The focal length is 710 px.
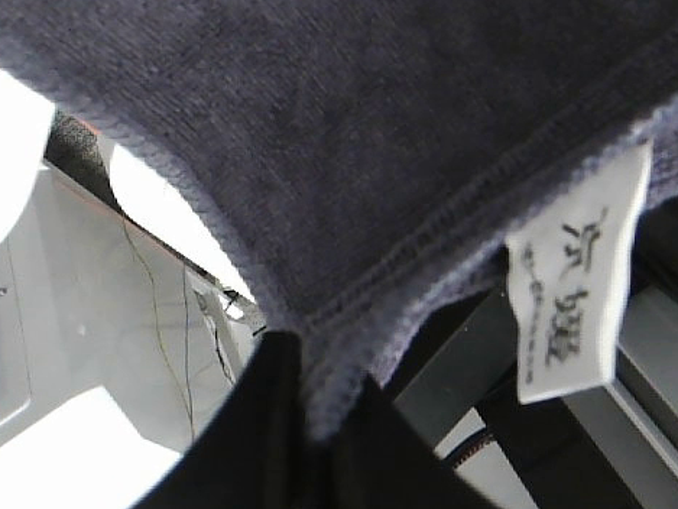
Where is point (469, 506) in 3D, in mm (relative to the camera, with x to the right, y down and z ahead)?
(12, 24, 73)

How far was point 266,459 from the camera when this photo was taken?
81 mm

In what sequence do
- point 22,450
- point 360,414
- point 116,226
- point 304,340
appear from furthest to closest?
1. point 116,226
2. point 22,450
3. point 304,340
4. point 360,414

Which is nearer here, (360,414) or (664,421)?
(360,414)

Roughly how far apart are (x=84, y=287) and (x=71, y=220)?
142mm

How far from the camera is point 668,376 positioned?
0.338 metres

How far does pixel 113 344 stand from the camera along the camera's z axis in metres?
0.848

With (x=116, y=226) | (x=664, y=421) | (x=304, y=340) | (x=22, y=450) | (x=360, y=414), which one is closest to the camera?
(x=360, y=414)

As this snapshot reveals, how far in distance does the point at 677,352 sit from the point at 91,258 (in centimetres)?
79.1

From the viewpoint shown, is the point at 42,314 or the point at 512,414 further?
the point at 42,314

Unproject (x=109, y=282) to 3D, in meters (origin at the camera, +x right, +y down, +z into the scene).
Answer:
(-0.311, 0.038, 0.958)

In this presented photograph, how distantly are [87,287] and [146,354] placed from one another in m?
0.114

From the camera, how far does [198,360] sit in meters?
1.029

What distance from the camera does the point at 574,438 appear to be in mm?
335

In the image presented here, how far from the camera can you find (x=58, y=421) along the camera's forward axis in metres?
0.714

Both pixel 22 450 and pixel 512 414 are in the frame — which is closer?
pixel 512 414

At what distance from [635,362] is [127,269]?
818mm

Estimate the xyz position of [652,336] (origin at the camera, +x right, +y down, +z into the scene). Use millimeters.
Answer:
(143, 36, 341)

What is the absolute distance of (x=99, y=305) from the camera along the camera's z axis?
88.7 centimetres

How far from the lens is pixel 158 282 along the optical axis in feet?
3.604

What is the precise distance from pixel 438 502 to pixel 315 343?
4.0 centimetres

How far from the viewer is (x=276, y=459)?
8.1cm

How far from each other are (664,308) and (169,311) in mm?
827
